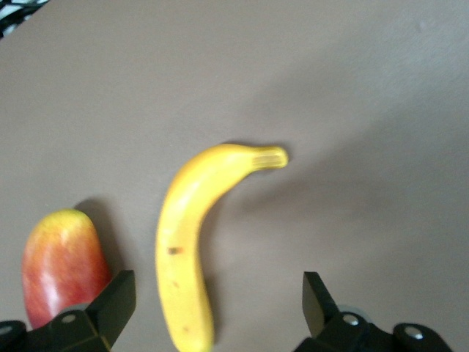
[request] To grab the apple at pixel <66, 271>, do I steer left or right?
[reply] The answer is left.
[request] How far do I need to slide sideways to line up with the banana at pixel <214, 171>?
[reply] Best guess: 0.6 centimeters left.
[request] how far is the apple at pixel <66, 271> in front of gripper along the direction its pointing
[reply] Roughly 5.2 centimeters ahead of the tips.
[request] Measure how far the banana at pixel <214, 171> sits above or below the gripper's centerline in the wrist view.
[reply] The banana at pixel <214, 171> is 6.3 centimeters up.
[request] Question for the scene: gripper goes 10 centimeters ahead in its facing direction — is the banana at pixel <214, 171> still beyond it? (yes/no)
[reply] no
